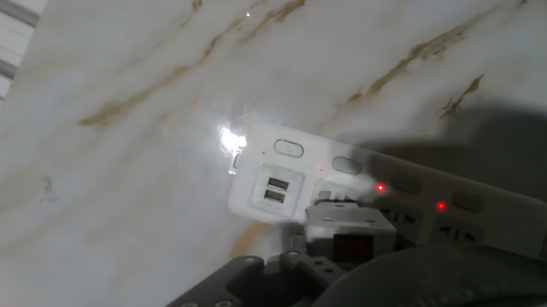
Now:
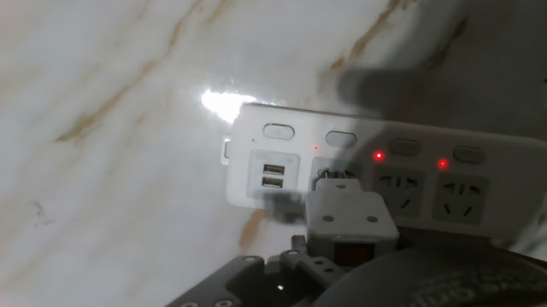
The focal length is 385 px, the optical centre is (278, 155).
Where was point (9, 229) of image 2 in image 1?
[15, 200]
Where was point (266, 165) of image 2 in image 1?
[271, 179]
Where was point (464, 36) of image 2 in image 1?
[477, 93]
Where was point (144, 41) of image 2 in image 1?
[181, 48]
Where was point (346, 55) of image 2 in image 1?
[364, 92]
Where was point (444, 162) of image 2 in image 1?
[442, 205]
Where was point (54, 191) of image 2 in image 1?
[66, 171]
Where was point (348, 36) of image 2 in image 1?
[368, 75]
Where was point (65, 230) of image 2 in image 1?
[67, 210]
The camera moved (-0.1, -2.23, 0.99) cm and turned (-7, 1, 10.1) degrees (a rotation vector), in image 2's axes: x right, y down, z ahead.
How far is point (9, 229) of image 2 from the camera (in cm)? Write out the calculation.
In image 1: (15, 200)
Lens distortion: small
With the camera's turn undone = (15, 200) rotated by (7, -1, -10.1) degrees = (17, 199)
Shift in y = 199 - 229 = -30 px
Pixels from centre = 199 - 155 = 44 px
Depth = (focal length × move down - pixels from centre × move ahead) / shift = (385 × (-2.23) - 44 × 0.99) / (-30) = (-858.55 - 43.56) / (-30) = -902.11 / (-30) = 30.1 cm
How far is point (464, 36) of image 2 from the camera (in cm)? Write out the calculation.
In image 1: (477, 93)
Lens distortion: small
With the camera's turn undone = (477, 93) rotated by (7, -1, -10.1) degrees = (457, 10)
Shift in y = 10 - 36 = -26 px
Pixels from centre = 10 - 155 = -145 px
Depth = (focal length × move down - pixels from centre × move ahead) / shift = (385 × (-2.23) - (-145) × 0.99) / (-26) = (-858.55 - (-143.55)) / (-26) = -715 / (-26) = 27.5 cm
